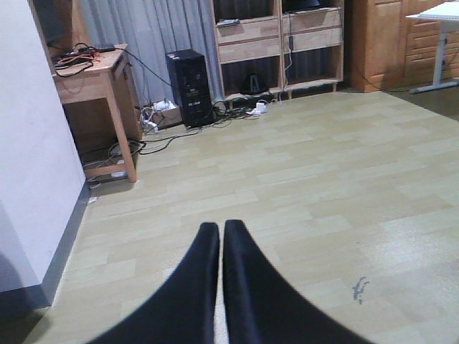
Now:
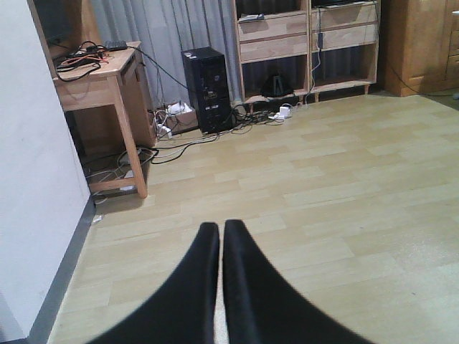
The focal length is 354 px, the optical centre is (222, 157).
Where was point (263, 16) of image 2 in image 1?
[239, 21]
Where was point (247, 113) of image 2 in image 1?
[226, 109]
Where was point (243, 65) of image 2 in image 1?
[222, 65]
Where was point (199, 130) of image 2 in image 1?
[182, 125]
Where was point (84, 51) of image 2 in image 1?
[77, 52]
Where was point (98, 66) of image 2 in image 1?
[91, 64]
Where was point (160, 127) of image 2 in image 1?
[146, 122]
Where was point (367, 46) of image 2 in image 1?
[334, 48]
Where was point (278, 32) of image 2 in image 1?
[253, 35]
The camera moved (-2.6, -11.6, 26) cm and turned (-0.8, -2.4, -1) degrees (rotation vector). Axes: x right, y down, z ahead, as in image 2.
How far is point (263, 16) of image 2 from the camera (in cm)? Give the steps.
In image 1: (239, 21)
Lens distortion: small
Corrected for the turn = (239, 21) rotated by (0.8, 2.4, 1) degrees = (256, 15)
Shift in x = 256 - 263 = -7 px, too small to triangulate
Estimated depth ≈ 274.9 cm
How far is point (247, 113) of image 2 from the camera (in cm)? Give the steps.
In image 1: (226, 109)
Lens distortion: small
Corrected for the turn = (226, 109) rotated by (0.8, 2.4, 1) degrees = (242, 104)
Shift in y = 104 - 113 = -9 px, too small to triangulate
Estimated depth ≈ 310.2 cm
